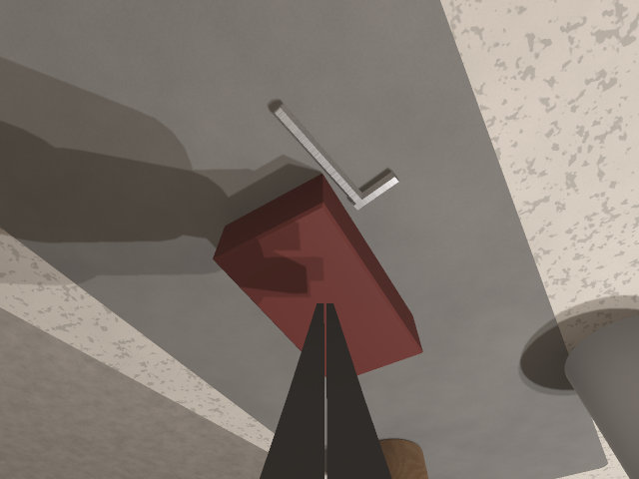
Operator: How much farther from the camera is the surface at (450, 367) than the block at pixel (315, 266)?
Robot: 83 millimetres
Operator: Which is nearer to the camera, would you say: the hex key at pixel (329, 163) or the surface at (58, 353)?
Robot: The hex key at pixel (329, 163)
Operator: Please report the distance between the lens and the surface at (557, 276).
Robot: 196 millimetres
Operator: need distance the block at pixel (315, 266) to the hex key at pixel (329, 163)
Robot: 43 millimetres
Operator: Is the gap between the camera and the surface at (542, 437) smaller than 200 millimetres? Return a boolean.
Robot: False
